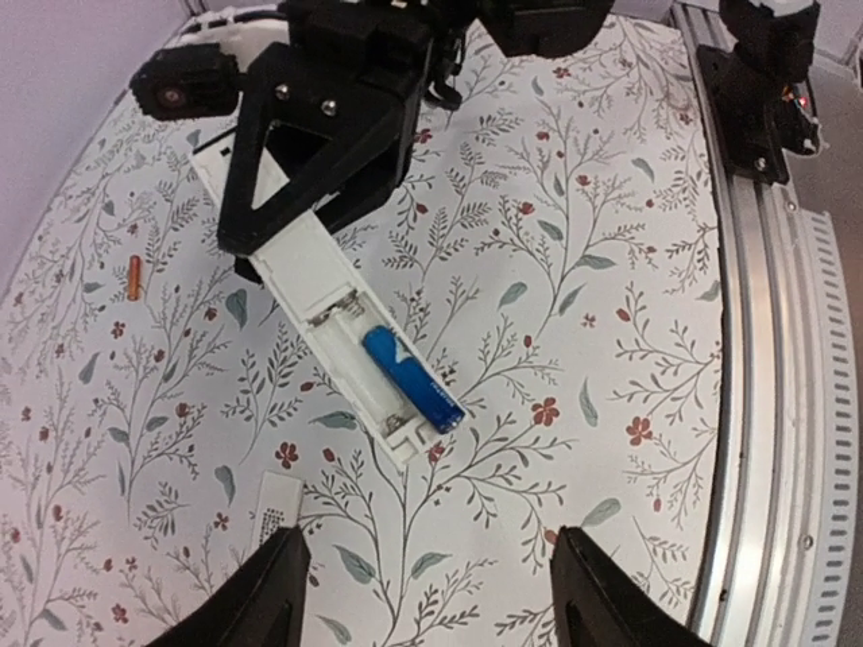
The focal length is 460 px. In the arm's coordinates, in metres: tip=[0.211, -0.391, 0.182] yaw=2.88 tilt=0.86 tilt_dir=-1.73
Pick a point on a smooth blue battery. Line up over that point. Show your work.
Smooth blue battery: at (382, 344)
Spot straight below the gripper: (463, 526)
Gap right in the picture ≈ -0.020 m
Gap up in the picture ≈ 0.064 m
Picture right, in the arm's axes = (cos(yaw), sin(yaw)) = (cos(2.88), sin(2.88)) = (-0.966, 0.259)
Picture up, in the arm's axes = (-sin(yaw), cos(yaw)) = (-0.259, -0.966)
Move = gap right × picture right + gap up × picture up = -0.020 × (-0.966, 0.259) + 0.064 × (-0.259, -0.966) = (0.003, -0.067) m
Goal = tip + move = (0.211, -0.391) + (0.003, -0.067) = (0.214, -0.458) m
Length of the move = √(0.003² + (-0.067)²) = 0.067 m
Lined up already (within 0.02 m)? 0.067 ≥ 0.02, so no
